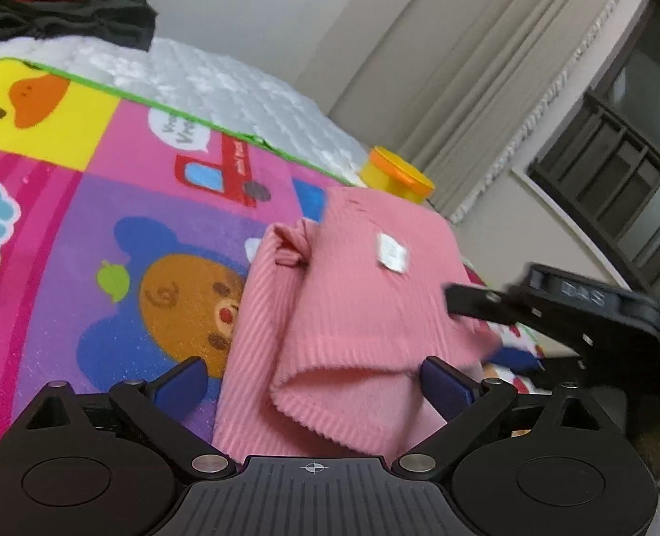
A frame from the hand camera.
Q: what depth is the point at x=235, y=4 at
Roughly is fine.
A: The point at x=235, y=4 sits 0.83 m from the camera.
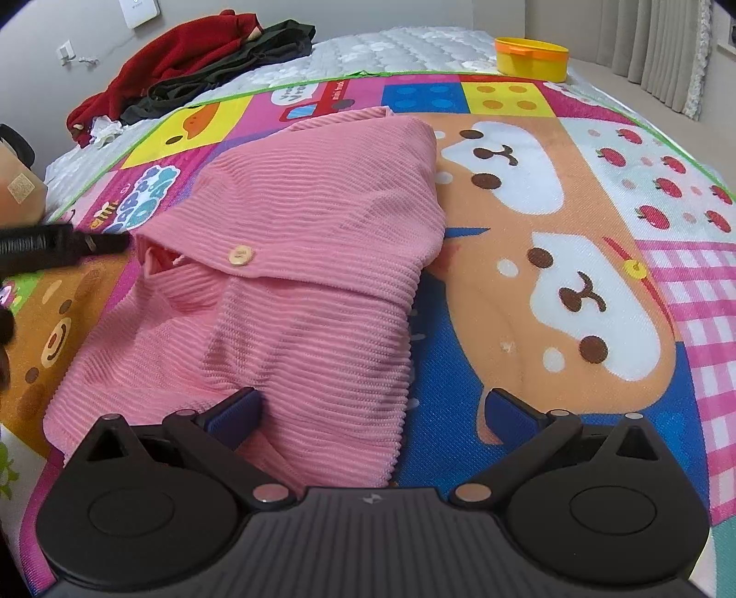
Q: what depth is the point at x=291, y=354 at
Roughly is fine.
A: The point at x=291, y=354 sits 0.13 m from the camera.
